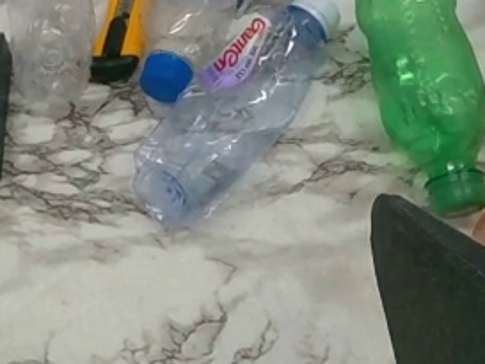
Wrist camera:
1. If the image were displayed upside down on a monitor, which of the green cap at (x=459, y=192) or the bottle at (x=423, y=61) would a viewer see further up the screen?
the green cap
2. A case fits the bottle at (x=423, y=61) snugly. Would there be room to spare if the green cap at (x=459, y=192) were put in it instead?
yes
